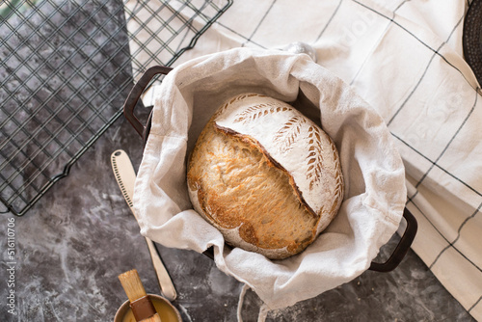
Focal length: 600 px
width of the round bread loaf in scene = 18.3 centimetres.
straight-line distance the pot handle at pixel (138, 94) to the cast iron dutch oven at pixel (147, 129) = 4.1 centimetres.
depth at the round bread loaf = 67.0 centimetres.
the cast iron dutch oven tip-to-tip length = 36.0 centimetres.
